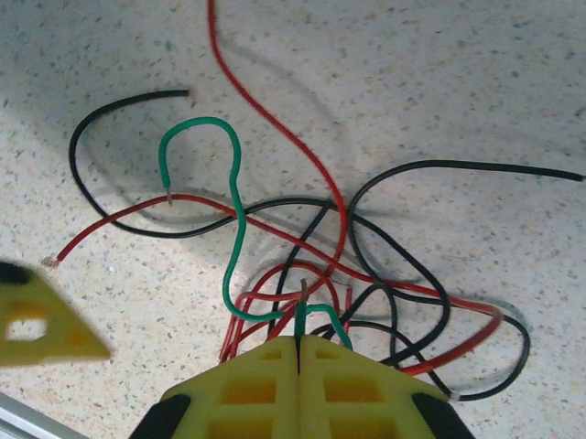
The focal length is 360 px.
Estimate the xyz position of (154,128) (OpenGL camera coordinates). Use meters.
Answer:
(-0.072, 0.049, -0.184)

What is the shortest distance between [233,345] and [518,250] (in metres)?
0.162

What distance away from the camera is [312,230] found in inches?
7.28

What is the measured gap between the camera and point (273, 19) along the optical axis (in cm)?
16.5

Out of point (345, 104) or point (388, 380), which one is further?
point (345, 104)

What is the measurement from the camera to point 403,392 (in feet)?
0.207

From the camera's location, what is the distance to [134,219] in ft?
0.651

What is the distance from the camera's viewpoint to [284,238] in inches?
7.29

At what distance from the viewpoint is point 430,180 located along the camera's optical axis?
0.578 ft

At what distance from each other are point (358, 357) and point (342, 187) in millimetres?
115

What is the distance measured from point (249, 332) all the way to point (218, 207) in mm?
74

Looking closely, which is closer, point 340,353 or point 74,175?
point 340,353

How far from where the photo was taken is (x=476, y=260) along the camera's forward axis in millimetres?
184

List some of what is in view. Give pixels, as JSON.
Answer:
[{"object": "green cable", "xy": [240, 219]}]

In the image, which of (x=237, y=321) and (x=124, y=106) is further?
(x=237, y=321)

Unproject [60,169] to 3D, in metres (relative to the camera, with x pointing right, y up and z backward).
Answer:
(-0.129, 0.030, -0.196)

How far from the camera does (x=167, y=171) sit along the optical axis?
0.619 ft

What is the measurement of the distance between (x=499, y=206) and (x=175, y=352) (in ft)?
0.655
